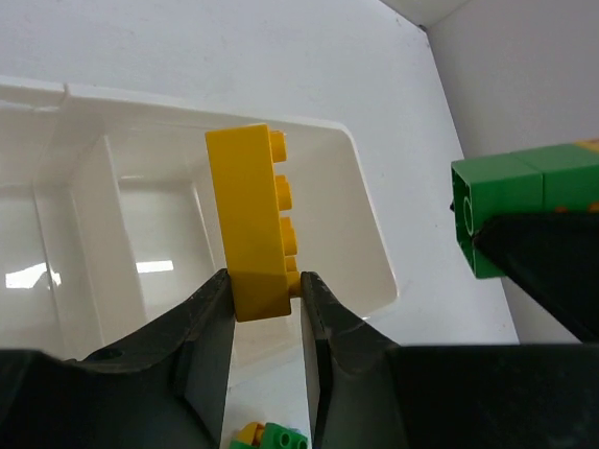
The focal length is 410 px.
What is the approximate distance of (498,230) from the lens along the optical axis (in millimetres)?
117

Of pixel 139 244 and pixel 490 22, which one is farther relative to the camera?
pixel 490 22

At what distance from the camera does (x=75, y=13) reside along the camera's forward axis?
28.7 cm

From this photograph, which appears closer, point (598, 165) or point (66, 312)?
point (598, 165)

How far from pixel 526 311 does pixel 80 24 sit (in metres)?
0.719

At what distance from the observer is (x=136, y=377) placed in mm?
45

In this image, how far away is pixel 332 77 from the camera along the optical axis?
496mm

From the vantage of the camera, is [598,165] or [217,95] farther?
[217,95]

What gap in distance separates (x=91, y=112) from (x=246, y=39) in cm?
26.3

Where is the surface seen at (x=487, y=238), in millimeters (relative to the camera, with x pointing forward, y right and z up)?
(118, 54, -4)

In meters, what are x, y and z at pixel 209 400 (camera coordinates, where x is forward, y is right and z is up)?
(0.088, -0.020, -0.039)

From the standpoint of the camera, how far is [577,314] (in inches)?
4.62

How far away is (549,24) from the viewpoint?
682 mm

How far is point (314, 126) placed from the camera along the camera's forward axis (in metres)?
0.285

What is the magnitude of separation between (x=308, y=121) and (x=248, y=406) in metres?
0.205

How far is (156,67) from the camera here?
0.321m

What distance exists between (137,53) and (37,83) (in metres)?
0.166

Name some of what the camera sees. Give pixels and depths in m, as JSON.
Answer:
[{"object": "white tray", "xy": [366, 241], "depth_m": 0.303}, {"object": "yellow brick", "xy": [252, 214], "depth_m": 0.130}]
